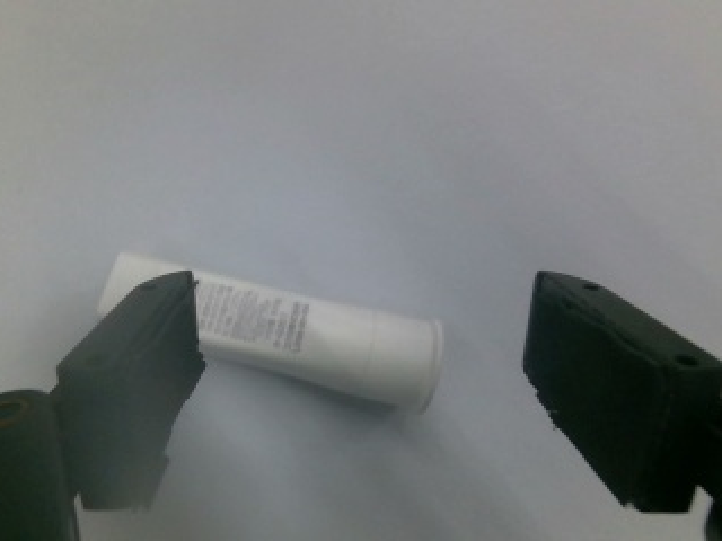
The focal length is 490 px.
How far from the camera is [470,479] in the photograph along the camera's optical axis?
14.5cm

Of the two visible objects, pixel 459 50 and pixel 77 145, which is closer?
pixel 77 145

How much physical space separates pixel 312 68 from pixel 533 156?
0.290ft

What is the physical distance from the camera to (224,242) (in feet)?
0.50

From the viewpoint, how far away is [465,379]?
15.5cm

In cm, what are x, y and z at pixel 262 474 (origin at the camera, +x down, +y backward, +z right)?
(5.6, -13.2, -2.7)

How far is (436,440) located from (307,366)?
0.159 feet

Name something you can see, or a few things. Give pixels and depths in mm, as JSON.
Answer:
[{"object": "small white plastic tube", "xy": [276, 339], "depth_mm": 124}]

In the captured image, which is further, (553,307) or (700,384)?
(553,307)

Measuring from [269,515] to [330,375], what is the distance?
0.04 metres

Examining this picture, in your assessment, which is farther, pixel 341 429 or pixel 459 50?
pixel 459 50

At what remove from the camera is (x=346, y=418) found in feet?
0.47

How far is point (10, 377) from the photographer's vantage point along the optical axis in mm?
125

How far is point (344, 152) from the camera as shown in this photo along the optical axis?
17.1 centimetres

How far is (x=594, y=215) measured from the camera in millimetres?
185

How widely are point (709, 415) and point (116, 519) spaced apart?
12.1cm

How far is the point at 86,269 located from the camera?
0.456ft

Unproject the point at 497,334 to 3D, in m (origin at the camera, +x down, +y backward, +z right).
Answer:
(0.021, -0.162, 0.043)
